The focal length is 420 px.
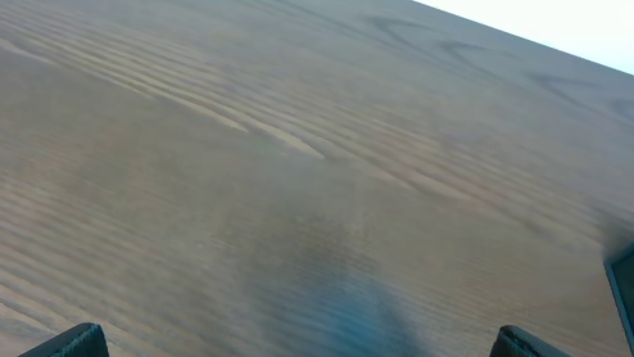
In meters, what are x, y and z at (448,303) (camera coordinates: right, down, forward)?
(0.081, 0.078, 0.259)

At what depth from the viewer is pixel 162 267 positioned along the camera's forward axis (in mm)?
229

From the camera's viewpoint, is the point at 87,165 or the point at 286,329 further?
the point at 87,165

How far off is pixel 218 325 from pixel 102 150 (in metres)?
0.146

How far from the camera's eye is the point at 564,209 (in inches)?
13.70

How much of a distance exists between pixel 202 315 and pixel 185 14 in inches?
12.35

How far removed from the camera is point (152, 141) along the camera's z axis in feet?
0.952

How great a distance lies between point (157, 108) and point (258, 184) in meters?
0.103

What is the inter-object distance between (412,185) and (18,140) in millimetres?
277

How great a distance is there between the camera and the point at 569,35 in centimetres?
57.0

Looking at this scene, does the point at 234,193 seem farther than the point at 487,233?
No

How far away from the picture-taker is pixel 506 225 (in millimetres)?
319

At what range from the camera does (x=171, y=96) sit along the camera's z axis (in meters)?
0.327

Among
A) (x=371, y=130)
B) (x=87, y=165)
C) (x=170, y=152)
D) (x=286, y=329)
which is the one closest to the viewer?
(x=286, y=329)

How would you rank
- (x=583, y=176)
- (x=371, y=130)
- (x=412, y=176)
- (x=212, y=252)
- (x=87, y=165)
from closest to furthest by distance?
(x=212, y=252) → (x=87, y=165) → (x=412, y=176) → (x=371, y=130) → (x=583, y=176)

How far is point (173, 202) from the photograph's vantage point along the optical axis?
261 millimetres

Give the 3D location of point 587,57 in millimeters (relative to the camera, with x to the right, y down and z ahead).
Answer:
(360, -162, 580)

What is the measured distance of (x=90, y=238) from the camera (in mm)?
230

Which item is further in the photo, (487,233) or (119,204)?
(487,233)

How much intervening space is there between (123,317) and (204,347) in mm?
44

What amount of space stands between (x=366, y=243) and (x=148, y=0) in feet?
1.079

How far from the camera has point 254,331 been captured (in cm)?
21.8

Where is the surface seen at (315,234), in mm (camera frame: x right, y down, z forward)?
(-2, 36, 270)
